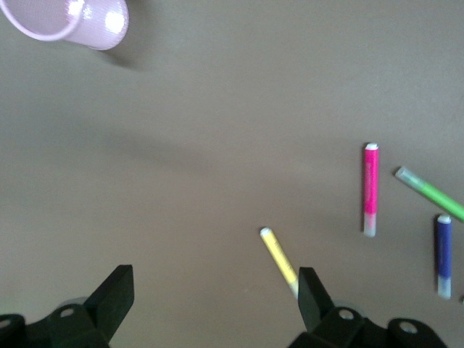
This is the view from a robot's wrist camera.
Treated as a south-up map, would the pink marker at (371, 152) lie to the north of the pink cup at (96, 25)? yes
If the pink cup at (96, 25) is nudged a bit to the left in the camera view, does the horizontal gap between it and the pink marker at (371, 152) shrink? no
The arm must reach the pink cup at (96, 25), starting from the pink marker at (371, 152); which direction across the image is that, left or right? left
